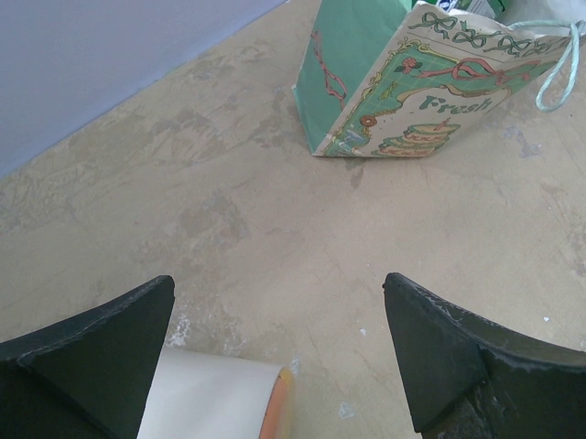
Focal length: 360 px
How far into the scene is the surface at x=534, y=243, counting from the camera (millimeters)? about 440 mm
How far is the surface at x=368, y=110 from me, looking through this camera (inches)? about 15.0 in
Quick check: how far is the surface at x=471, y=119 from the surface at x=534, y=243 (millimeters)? about 182 mm
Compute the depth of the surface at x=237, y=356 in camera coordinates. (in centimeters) about 39.9 cm
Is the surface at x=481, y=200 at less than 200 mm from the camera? no
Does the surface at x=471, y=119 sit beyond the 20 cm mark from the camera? yes
